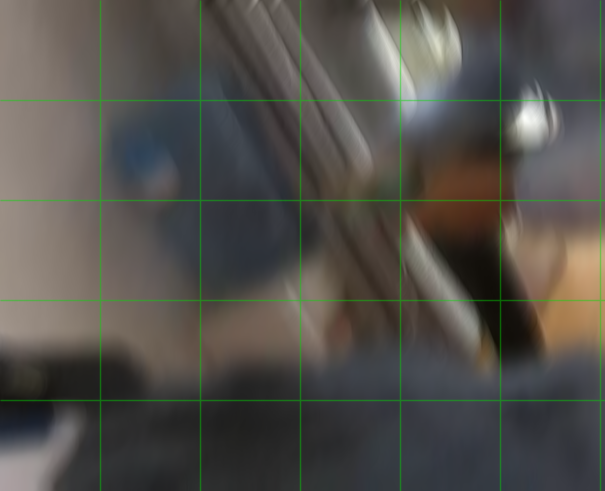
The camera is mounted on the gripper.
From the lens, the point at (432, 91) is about 89 cm away.
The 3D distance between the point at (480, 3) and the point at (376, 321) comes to 69 cm.
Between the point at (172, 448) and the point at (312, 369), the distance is 6 cm.
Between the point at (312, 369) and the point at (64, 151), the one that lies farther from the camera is the point at (64, 151).
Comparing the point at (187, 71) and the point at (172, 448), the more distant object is the point at (187, 71).
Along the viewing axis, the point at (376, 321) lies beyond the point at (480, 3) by 57 cm.
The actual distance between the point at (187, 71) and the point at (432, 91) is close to 48 cm.
